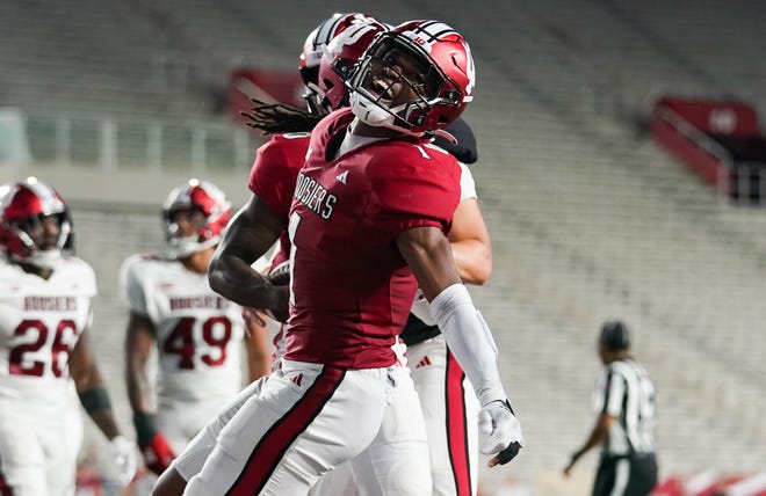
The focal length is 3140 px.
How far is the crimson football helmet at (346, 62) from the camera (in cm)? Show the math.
Edges: (376, 19), (324, 112)
Real span ≈ 31.6 cm
Apparent span = √((376 − 324)² + (112 − 19)²) = 107 px
Distance = focal length × real span / apparent span = 3140 × 31.6 / 107 = 927.3 cm
